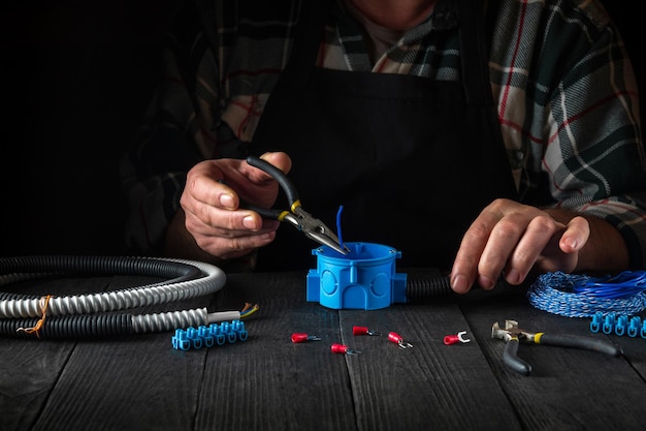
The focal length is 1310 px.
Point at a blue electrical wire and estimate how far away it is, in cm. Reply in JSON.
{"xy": [338, 226], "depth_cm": 110.3}
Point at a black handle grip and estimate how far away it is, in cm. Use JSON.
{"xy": [277, 177], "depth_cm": 113.1}
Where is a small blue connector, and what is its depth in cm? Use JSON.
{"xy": [208, 335], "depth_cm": 97.8}
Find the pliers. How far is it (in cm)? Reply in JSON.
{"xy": [543, 339], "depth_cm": 98.4}
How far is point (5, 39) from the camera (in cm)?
143.0
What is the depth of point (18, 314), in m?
1.00
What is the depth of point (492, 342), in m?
0.99
